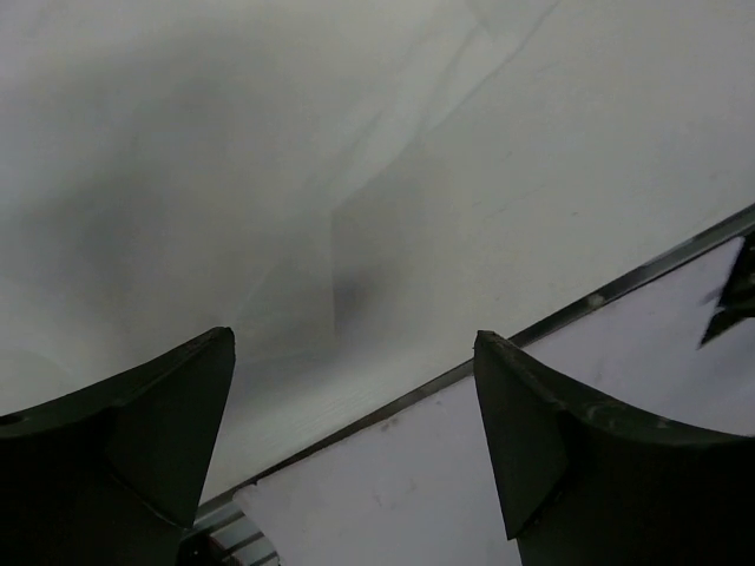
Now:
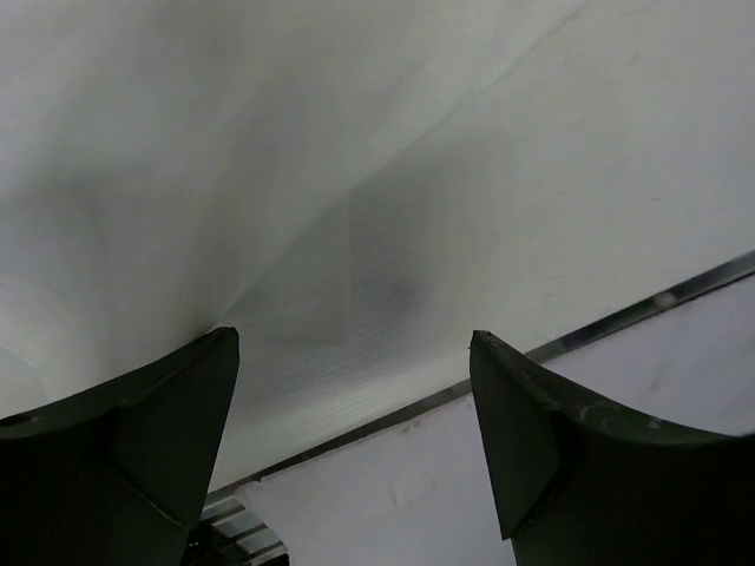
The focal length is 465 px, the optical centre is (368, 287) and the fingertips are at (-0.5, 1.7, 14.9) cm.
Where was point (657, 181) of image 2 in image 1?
[575, 198]
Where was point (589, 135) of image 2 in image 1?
[515, 163]
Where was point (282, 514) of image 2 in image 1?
[276, 519]
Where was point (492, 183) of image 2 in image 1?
[442, 205]
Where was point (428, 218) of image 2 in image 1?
[393, 236]
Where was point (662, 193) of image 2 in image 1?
[580, 208]
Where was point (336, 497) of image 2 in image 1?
[326, 498]
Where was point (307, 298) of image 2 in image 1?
[296, 305]
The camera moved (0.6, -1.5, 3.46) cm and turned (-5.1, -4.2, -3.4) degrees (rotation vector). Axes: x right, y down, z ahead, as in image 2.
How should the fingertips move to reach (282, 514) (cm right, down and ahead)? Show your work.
Same point in image 1: (276, 519)
Lens distortion: small
Corrected for the turn = (276, 519) rotated by (5.1, 4.2, 3.4) degrees = (302, 462)
Shift in y = 462 - 514 = -52 px
Pixels from centre = 462 - 287 = 175 px
Depth = (focal length × move down - pixels from centre × move ahead) / shift = (465 × (-1.5) - 175 × 3.46) / (-52) = (-697.5 - 605.5) / (-52) = -1303 / (-52) = 25.1 cm
Right of the camera = (x - centre x) × depth / focal length = (282 - 368) × 25.1 / 465 = -4.6 cm
Down from the camera = (y - centre y) × depth / focal length = (514 - 287) × 25.1 / 465 = 12.3 cm
From the fingertips = (right, down, depth) - fingertips = (-4.6, 12.3, 25.1) - (-0.5, 1.7, 14.9) = (-4.1, 10.6, 10.2) cm
Would closing now pinch that exact spot? no
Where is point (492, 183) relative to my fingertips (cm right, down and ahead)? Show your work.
Same point in image 1: (442, 205)
Lens distortion: small
Corrected for the turn = (442, 205) rotated by (5.1, 4.2, 3.4) degrees = (485, 166)
Shift in y = 166 - 183 = -17 px
Pixels from centre = 166 - 287 = -121 px
Depth = (focal length × move down - pixels from centre × move ahead) / shift = (465 × (-1.5) - (-121) × 3.46) / (-17) = (-697.5 - (-418.66)) / (-17) = -278.84 / (-17) = 16.4 cm
Right of the camera = (x - centre x) × depth / focal length = (492 - 368) × 16.4 / 465 = 4.4 cm
Down from the camera = (y - centre y) × depth / focal length = (183 - 287) × 16.4 / 465 = -3.7 cm
From the fingertips = (right, down, depth) - fingertips = (4.4, -3.7, 16.4) - (-0.5, 1.7, 14.9) = (4.9, -5.4, 1.5) cm
Would closing now pinch that exact spot? no
